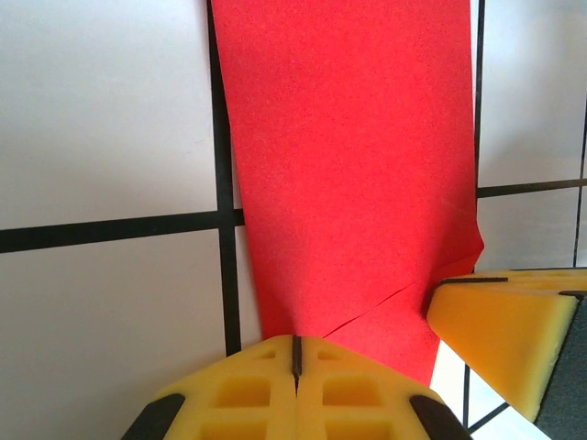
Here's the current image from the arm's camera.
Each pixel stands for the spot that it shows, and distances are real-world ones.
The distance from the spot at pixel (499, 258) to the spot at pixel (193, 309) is 13.0 cm.
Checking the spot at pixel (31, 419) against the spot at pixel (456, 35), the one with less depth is the spot at pixel (31, 419).
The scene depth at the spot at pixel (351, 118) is 9.8 cm.
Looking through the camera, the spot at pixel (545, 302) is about 9.4 cm away.
